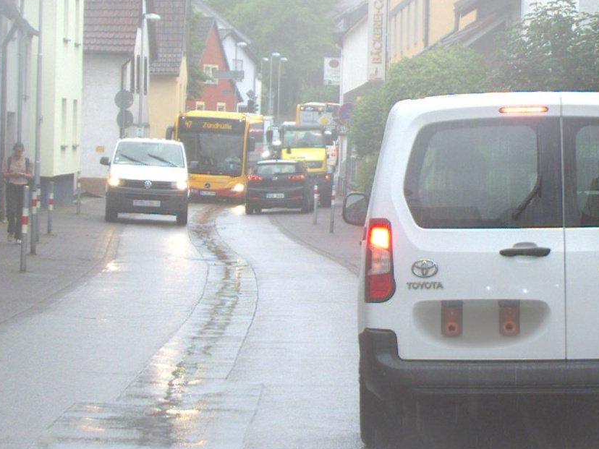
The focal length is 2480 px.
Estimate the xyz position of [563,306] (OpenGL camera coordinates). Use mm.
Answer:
(1265, -387, -11867)

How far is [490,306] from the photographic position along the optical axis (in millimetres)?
11929

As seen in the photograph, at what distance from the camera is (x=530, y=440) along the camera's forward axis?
11981mm

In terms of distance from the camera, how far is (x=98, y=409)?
14577mm

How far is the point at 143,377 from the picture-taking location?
16.7 metres

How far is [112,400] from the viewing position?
1508cm

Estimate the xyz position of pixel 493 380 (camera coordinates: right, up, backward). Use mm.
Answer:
(921, -739, -11848)

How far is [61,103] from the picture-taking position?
63120 millimetres

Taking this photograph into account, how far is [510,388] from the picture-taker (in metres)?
11.8

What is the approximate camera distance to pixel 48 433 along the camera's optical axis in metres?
13.2

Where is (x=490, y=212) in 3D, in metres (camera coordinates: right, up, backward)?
(0.92, 0.05, -11.96)

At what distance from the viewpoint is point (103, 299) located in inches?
981
